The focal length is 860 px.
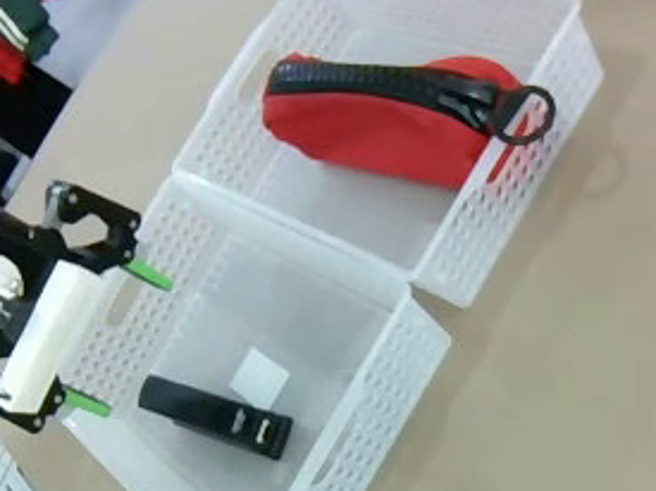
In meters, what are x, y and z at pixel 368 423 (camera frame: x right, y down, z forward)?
(0.024, 0.107, 0.516)

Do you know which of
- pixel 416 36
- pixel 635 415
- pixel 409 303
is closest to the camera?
pixel 635 415

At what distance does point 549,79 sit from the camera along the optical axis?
1.726ft

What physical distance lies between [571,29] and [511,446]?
26.1 centimetres

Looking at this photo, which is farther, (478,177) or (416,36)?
(416,36)

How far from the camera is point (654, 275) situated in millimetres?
487

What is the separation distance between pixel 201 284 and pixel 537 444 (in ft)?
1.132

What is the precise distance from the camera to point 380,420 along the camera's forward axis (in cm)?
52.4

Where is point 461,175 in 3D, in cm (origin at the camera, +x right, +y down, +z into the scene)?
(8.9, -4.8, 58.1)

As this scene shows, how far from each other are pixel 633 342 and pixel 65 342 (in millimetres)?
312

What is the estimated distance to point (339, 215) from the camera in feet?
2.191

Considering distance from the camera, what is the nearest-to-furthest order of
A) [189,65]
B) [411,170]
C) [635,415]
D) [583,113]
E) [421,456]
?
[635,415] → [421,456] → [583,113] → [411,170] → [189,65]

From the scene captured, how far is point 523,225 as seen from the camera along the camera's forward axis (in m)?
0.561

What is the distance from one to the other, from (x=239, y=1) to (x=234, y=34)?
5.1cm

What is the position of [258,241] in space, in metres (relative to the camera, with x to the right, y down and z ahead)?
(-0.056, -0.004, 0.705)

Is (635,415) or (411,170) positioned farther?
(411,170)

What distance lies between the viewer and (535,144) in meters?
0.539

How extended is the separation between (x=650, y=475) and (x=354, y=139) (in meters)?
0.320

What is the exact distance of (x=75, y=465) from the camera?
2.449 ft

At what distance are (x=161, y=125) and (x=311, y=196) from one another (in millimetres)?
271

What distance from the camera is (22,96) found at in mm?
2008

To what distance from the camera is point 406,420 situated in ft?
1.794

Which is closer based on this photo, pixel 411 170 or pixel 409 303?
pixel 409 303
